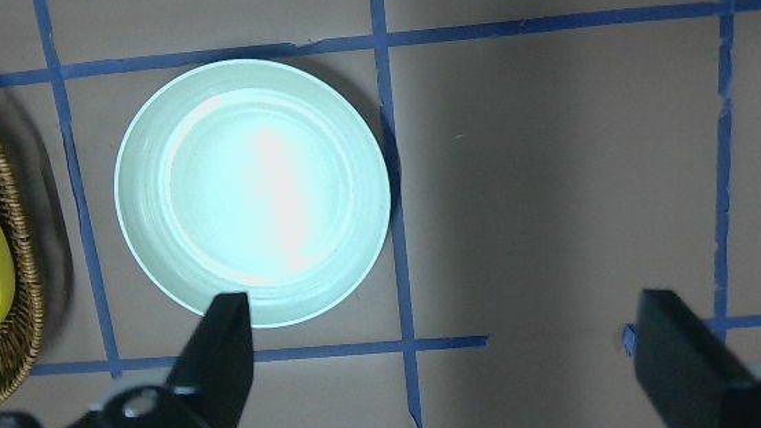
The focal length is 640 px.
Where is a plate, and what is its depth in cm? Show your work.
Pixel: (252, 178)
Edge pixels: (118, 160), (387, 222)
Size in pixels = √((387 - 118)² + (222 - 160)²) = 276 px
Physical size ≈ 19.4 cm
Depth = focal length × physical size / size in pixels = 640 × 19.4 / 276 = 45.0 cm
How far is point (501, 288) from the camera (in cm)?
48.9
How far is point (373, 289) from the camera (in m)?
0.49
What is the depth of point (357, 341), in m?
0.50
